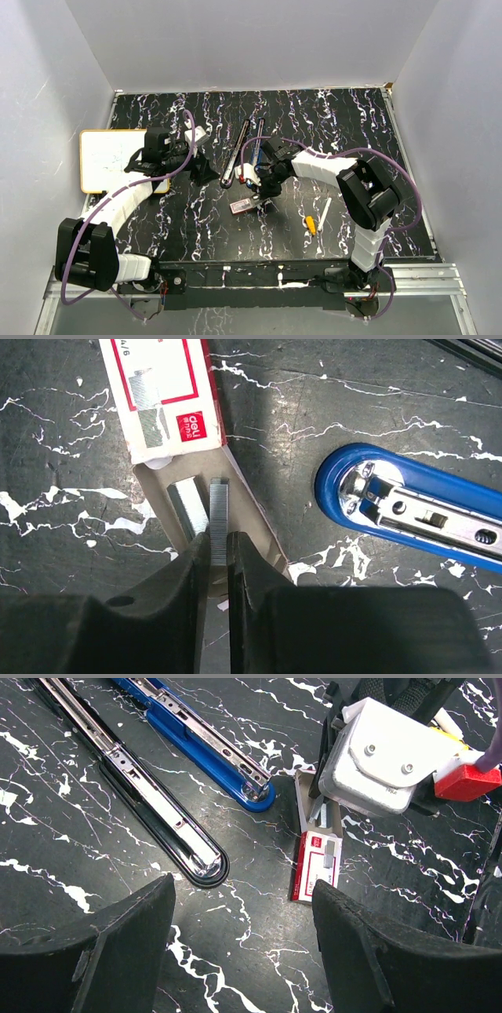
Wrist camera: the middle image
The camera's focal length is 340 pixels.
depth from camera for the blue stapler at pixel (426, 504)
Use centimeters. Format: JSON

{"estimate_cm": 12}

Measure the sideways offset of the blue stapler at pixel (426, 504) from the jaws. Use centimeters. Format: JSON Use signs: + is right.

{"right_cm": 8}

